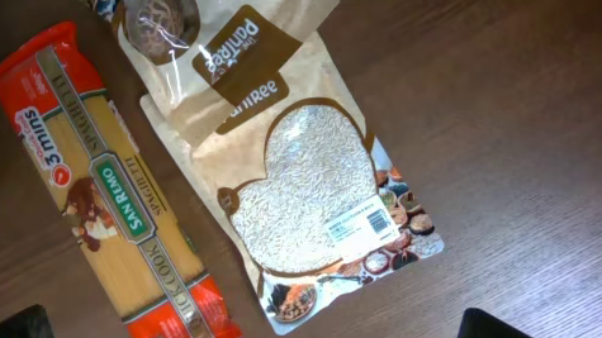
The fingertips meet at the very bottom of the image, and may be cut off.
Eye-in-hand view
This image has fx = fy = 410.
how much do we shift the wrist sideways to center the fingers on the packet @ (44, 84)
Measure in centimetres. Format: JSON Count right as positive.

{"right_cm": -17.8}

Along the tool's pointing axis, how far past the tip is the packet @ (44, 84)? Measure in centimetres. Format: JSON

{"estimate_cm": 27.0}

